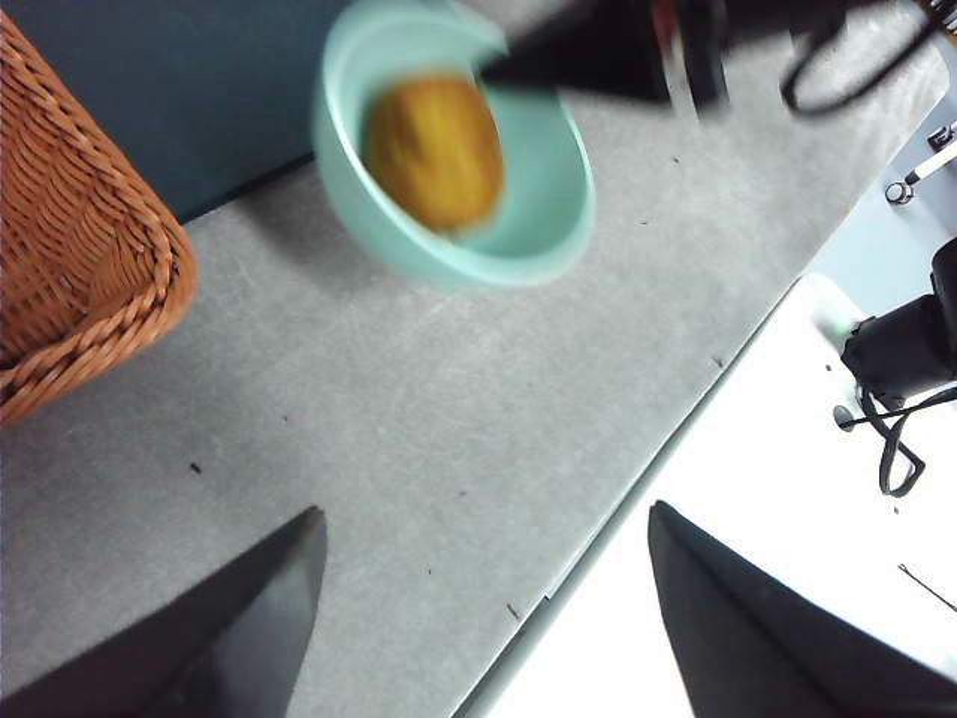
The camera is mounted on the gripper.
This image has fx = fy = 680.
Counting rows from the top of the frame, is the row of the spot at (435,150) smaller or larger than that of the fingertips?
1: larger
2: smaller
2
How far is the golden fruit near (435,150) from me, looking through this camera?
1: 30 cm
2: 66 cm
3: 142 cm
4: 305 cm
1
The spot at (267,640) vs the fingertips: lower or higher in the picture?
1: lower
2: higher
1
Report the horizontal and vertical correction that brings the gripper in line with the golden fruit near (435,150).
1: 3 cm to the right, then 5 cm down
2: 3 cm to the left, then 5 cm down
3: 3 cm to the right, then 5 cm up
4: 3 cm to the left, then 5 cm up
4
